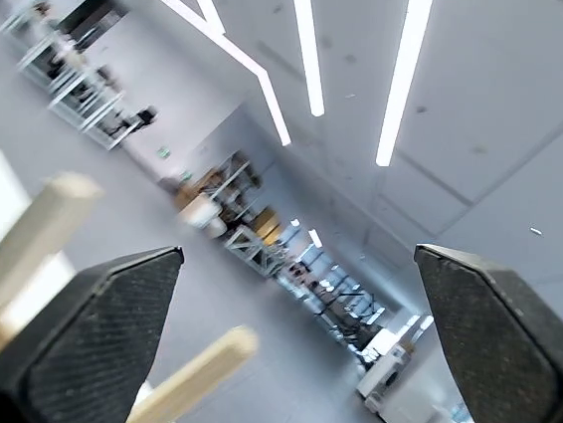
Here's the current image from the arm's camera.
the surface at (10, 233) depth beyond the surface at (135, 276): 105 mm
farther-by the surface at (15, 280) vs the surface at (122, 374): 113 mm
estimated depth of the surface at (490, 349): 60 mm
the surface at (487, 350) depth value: 61 mm
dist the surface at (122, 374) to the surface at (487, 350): 82 mm
